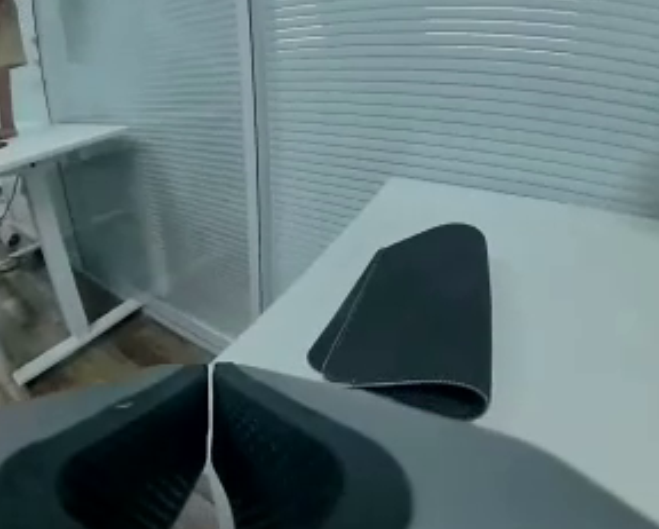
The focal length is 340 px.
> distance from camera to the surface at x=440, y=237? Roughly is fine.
about 0.40 m
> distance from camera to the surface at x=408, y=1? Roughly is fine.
about 0.55 m
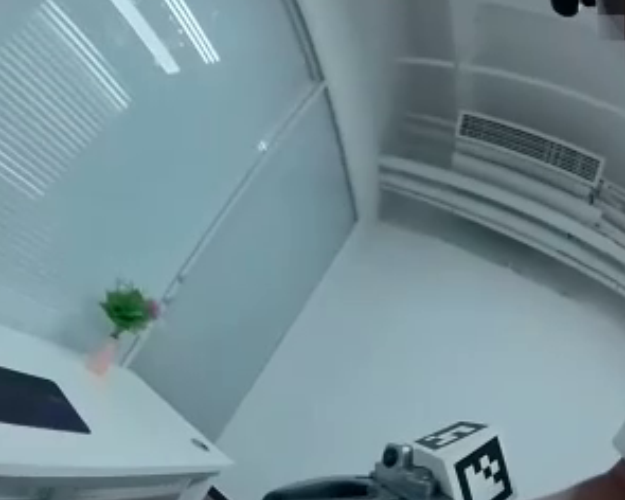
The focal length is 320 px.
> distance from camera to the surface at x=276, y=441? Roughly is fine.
about 1.84 m
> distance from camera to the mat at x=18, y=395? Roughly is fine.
about 0.40 m
